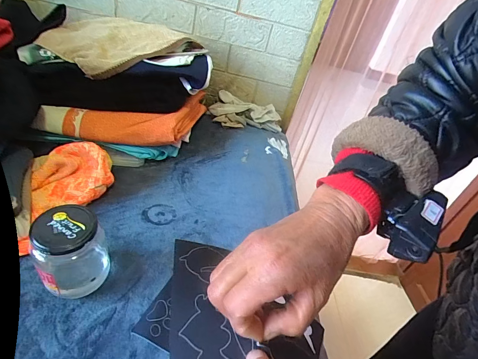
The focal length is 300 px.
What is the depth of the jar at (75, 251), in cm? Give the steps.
Edge pixels: (69, 204), (69, 298)
True span ≈ 12.1 cm
Span in the image = 298 - 204 = 94 px
Distance from the camera = focal length · true span / span in the image = 300 · 12.1 / 94 = 38.6 cm
